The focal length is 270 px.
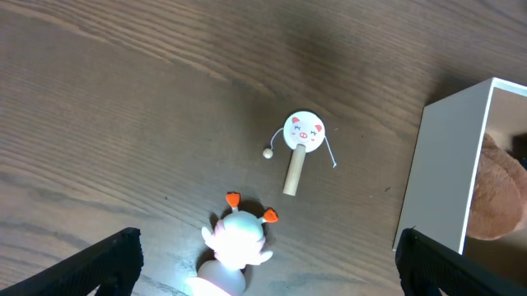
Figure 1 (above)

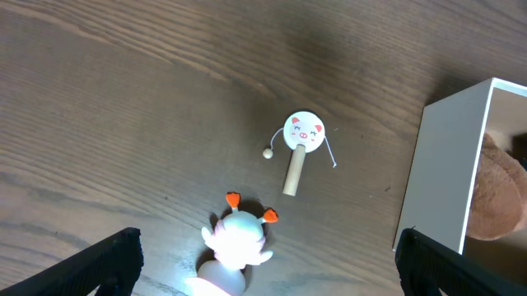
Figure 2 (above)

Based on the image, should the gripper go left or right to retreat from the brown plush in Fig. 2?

Left.

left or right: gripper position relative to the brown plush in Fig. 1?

Left.

